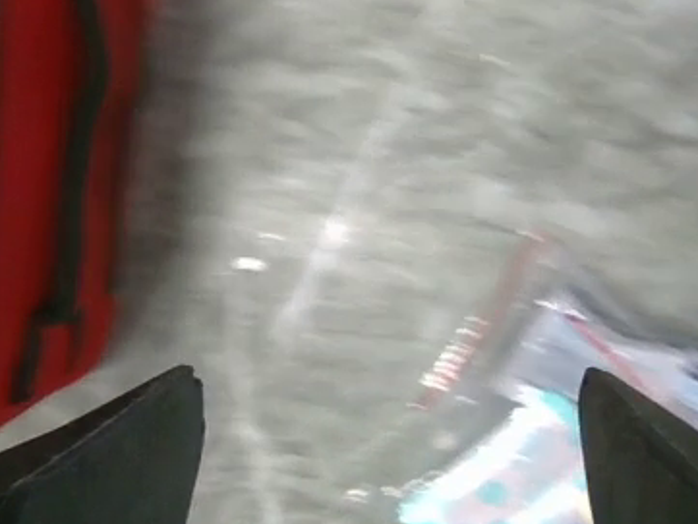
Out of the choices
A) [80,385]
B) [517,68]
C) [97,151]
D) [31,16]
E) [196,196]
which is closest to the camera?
[31,16]

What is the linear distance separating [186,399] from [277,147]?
16.9 centimetres

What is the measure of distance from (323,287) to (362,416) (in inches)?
2.24

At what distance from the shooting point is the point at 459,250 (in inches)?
11.10

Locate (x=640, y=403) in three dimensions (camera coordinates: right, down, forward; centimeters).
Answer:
(4.7, 2.3, 11.7)

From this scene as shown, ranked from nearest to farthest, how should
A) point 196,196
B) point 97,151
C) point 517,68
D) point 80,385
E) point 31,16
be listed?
point 31,16, point 517,68, point 97,151, point 196,196, point 80,385

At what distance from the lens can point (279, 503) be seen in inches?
13.30

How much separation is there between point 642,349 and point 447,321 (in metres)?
0.073

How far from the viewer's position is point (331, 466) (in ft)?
1.064

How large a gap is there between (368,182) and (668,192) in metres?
0.107

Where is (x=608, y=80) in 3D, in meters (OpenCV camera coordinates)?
(0.087, -0.061, 0.251)

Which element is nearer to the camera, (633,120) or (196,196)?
(633,120)

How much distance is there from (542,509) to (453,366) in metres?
0.069

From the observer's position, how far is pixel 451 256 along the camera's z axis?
11.16 inches

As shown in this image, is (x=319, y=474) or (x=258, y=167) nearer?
(x=258, y=167)

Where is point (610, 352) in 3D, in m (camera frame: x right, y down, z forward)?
(0.097, 0.034, 0.274)

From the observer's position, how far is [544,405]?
0.939 ft

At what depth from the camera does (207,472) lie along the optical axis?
34.5 centimetres

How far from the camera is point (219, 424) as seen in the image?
0.336m

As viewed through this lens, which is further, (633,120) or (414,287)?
(414,287)

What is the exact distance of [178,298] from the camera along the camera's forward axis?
0.325 m

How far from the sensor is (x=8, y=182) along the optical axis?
0.796ft

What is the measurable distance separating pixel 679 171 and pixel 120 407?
0.668ft
